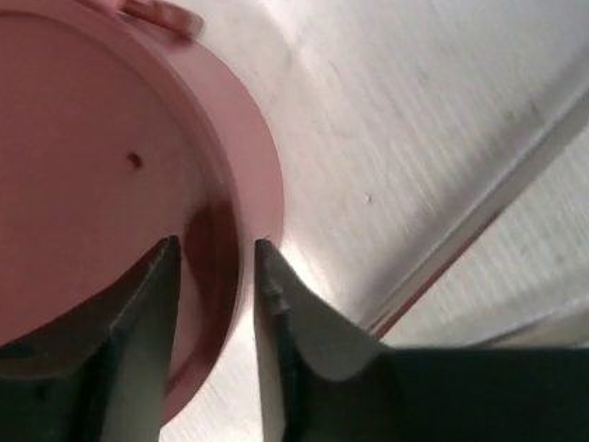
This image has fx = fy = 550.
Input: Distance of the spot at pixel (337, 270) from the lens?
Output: 21.6 centimetres
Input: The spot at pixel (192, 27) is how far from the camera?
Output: 18.3 centimetres
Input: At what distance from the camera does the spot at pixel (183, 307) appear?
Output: 15.7 centimetres
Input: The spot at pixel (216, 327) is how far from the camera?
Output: 15.3 centimetres
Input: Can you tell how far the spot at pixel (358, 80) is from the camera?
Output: 19.9 centimetres
